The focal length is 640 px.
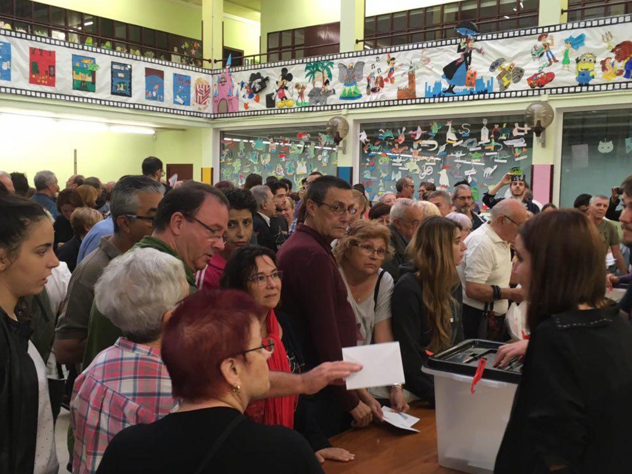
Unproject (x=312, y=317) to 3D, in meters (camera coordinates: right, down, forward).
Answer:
(-0.01, 0.33, 2.66)

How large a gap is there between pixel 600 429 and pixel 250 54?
54.9ft

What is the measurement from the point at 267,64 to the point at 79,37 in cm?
495

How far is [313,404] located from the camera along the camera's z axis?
260cm

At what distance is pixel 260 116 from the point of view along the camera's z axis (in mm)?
12823

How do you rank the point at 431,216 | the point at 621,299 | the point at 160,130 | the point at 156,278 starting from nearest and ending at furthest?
the point at 156,278
the point at 621,299
the point at 431,216
the point at 160,130

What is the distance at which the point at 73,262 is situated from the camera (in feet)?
14.7

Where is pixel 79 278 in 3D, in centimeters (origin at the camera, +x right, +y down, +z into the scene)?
(-97, 17, 264)

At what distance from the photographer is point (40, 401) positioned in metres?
1.83

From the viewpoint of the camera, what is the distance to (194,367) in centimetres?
126

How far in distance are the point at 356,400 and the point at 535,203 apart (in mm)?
6290

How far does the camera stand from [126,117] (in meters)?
12.3

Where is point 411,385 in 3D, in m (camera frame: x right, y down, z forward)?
(0.44, 0.68, 2.96)

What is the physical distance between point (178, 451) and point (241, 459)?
4.8 inches

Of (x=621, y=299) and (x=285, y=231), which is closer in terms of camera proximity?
(x=621, y=299)

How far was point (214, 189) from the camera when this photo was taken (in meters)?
2.58

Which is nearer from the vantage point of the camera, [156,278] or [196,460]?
[196,460]

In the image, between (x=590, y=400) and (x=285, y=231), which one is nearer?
(x=590, y=400)

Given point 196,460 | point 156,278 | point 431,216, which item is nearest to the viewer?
point 196,460

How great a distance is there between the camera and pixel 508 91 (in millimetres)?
9857

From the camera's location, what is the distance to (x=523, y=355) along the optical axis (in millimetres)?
2134

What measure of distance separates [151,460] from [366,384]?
2.95ft

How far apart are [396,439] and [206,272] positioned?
1.14 meters
